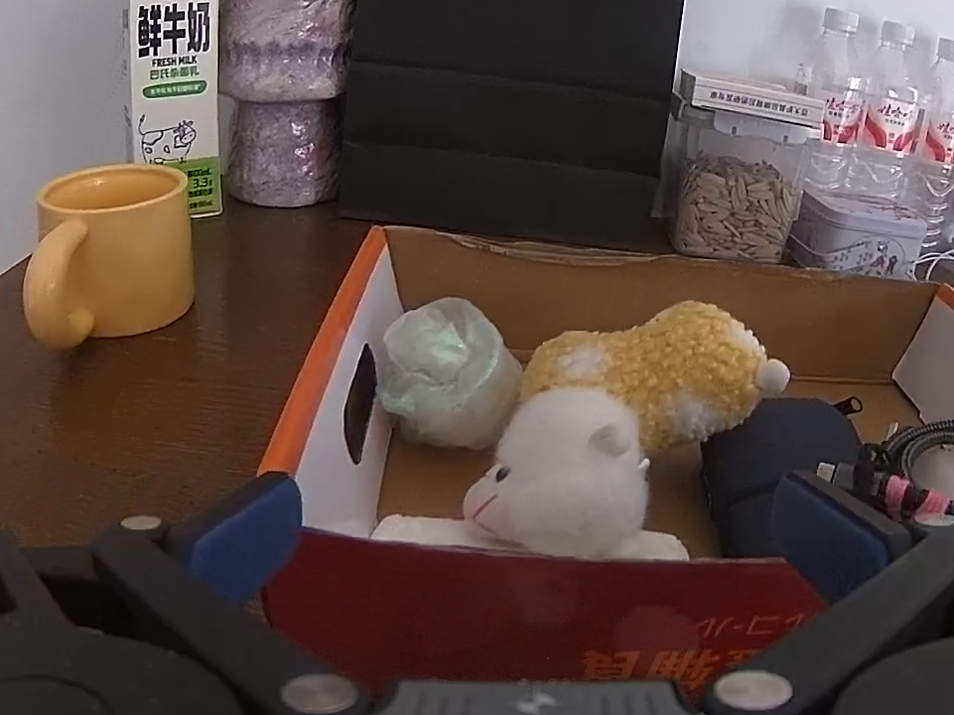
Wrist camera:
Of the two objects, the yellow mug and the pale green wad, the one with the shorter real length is the pale green wad.
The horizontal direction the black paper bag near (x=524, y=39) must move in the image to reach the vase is left.
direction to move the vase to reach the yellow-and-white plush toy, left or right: right
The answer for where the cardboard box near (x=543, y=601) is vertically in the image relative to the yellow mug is down.
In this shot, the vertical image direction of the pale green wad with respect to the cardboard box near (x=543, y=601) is up.
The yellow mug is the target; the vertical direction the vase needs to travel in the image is down.
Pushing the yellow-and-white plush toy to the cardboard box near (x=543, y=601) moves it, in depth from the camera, closer
